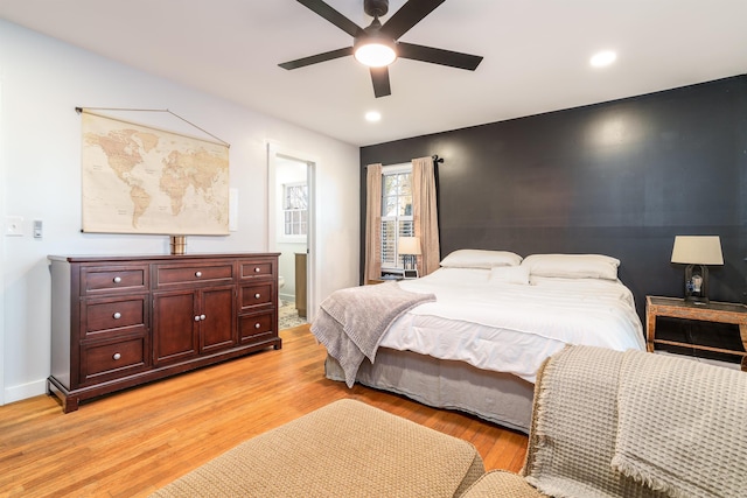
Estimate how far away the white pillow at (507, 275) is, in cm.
333.6
